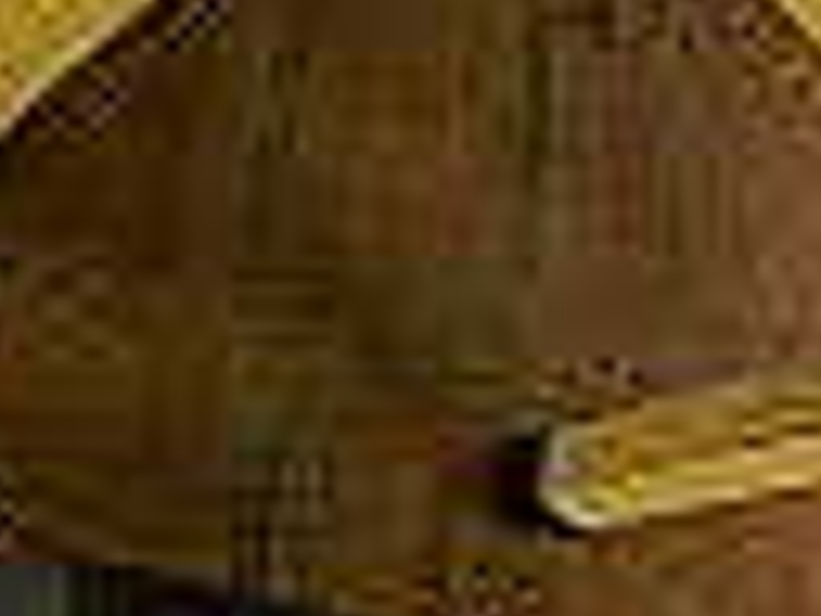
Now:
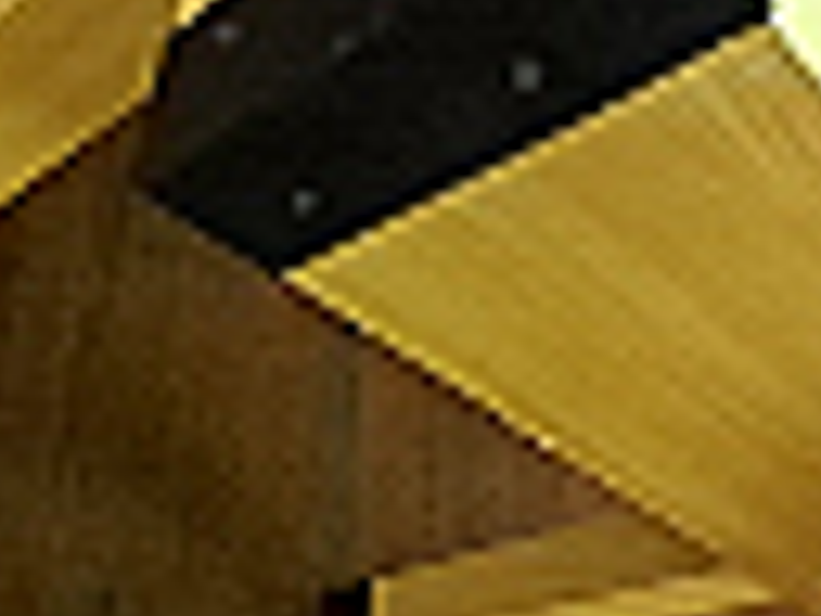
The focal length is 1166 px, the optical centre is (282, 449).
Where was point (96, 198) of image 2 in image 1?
[279, 23]
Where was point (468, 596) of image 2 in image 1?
[653, 442]
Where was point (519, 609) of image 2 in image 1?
[707, 456]
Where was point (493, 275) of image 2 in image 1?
out of view
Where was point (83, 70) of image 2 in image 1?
out of view
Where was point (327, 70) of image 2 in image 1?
out of view
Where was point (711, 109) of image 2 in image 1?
out of view
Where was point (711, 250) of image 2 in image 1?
out of view
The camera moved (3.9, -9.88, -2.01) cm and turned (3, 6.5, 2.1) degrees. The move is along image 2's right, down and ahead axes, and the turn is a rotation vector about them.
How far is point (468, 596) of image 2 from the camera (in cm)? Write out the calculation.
Match in image 1: (653, 442)
Lens distortion: small
Corrected for the turn = (653, 442) rotated by (-3, -6.5, -2.1) degrees = (513, 492)
Disparity in y = 492 - 596 = -104 px
Pixels from centre = 492 - 449 = 43 px
Depth = (focal length * move down - pixels from centre * move ahead) / disparity = (1166 * (-9.88) - 43 * (-2.01)) / (-104) = (-11520.08 - (-86.43)) / (-104) = -11433.65 / (-104) = 109.9 cm
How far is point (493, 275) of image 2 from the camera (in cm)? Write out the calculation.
Match in image 1: out of view, so can't triangulate
Depth: about 31.6 cm
